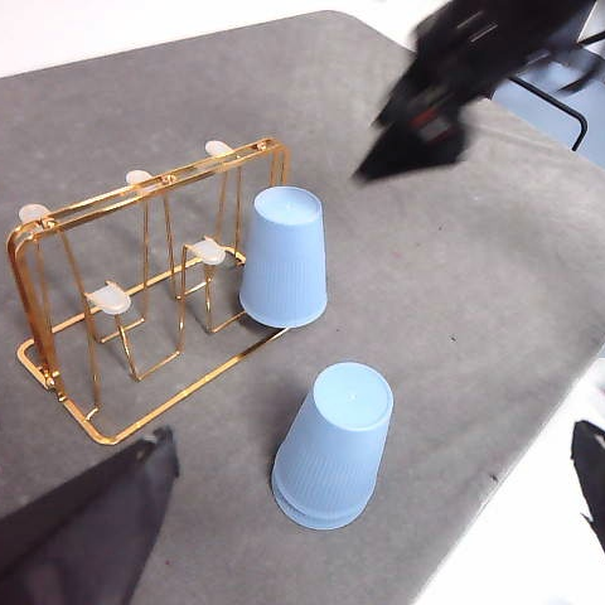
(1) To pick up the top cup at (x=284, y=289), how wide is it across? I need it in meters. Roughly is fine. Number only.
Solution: 0.07
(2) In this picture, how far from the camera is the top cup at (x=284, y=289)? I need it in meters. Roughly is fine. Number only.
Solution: 0.51
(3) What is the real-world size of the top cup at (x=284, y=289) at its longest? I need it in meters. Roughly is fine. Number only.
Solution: 0.13
